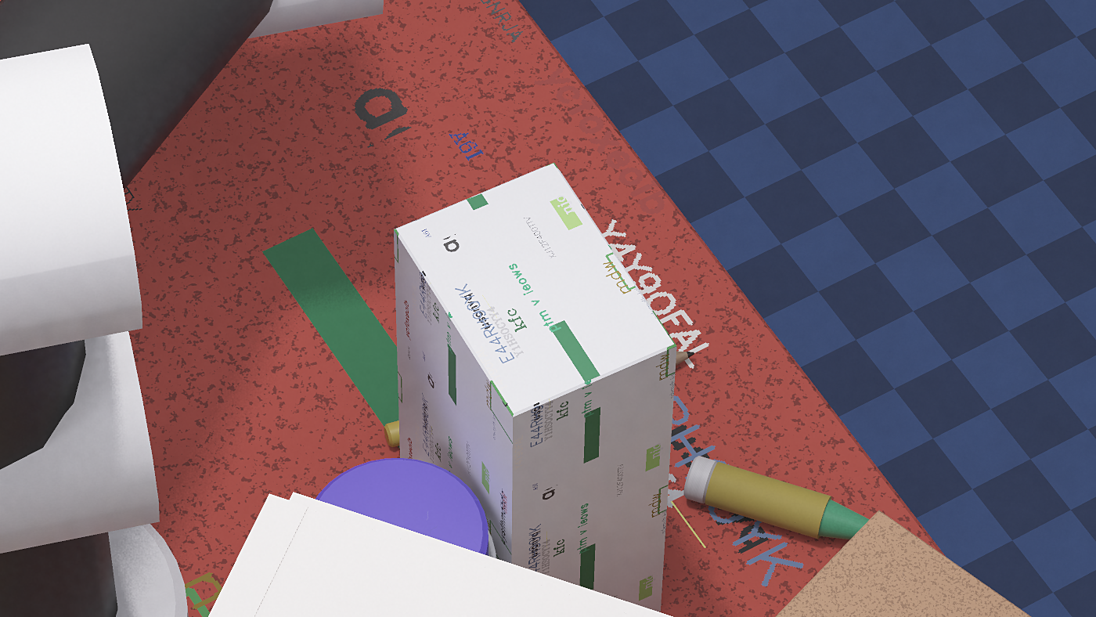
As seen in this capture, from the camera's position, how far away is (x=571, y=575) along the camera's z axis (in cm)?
157.0

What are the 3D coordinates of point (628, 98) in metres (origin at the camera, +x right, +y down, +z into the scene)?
(0.047, -0.124, 2.625)

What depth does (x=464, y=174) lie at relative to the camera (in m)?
1.74

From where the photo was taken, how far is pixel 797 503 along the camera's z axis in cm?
163.4

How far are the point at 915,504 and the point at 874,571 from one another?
0.88m

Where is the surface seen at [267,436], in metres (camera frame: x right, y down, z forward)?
(-0.105, 0.048, 1.667)

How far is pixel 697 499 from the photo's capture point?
1645 millimetres

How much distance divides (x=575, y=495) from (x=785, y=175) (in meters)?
1.08

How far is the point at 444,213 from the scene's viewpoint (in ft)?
4.97

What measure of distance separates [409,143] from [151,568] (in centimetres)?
23.9

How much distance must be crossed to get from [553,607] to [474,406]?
7.24 inches

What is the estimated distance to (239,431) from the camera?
1668mm

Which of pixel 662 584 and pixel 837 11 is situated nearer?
pixel 662 584

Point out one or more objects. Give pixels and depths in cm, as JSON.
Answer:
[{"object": "box", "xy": [539, 383], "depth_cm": 147.6}]

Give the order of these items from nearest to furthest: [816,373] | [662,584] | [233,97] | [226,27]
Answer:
[226,27]
[662,584]
[233,97]
[816,373]

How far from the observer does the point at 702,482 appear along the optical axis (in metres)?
1.64

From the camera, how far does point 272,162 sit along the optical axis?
1742 mm
